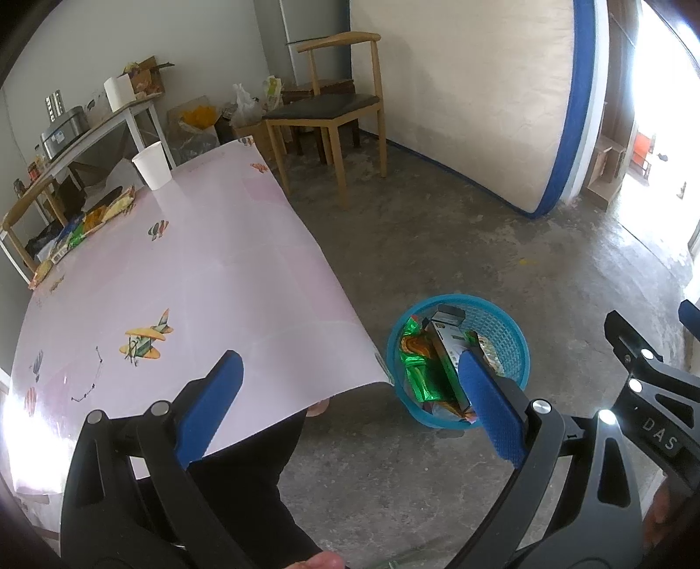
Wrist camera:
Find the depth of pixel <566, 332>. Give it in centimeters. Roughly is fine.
I'd say 60 centimeters.
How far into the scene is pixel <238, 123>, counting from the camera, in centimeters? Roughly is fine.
Depth: 139 centimeters.
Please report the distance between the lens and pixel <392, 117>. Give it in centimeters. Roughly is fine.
About 137 centimeters from the camera.
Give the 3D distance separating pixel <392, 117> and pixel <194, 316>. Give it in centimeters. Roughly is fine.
approx 158 centimeters
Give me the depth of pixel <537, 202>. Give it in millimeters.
Somewhere near 868 millimeters.
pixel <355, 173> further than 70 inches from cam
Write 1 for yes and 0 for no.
0
